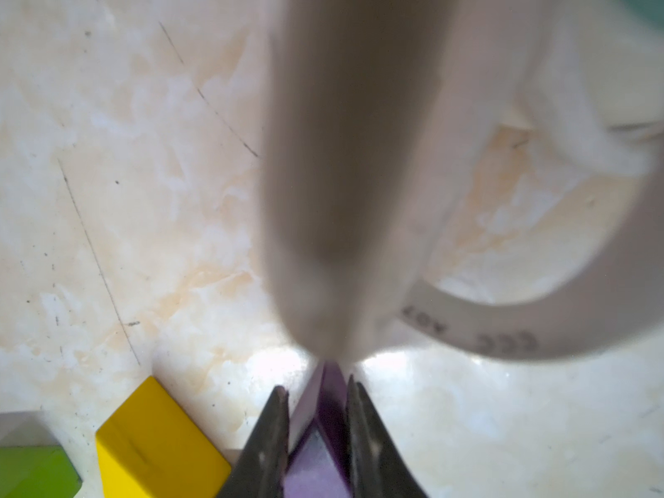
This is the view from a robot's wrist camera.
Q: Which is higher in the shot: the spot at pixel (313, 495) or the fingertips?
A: The fingertips are higher in the shot.
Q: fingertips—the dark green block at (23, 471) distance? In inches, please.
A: The fingertips are 7 in from the dark green block at (23, 471).
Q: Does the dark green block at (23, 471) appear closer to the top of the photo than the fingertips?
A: No.
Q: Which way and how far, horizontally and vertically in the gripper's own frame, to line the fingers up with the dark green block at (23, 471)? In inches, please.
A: In the tool frame, pointing the fingers straight at the dark green block at (23, 471) calls for a shift of 6 in to the left and 3 in down.
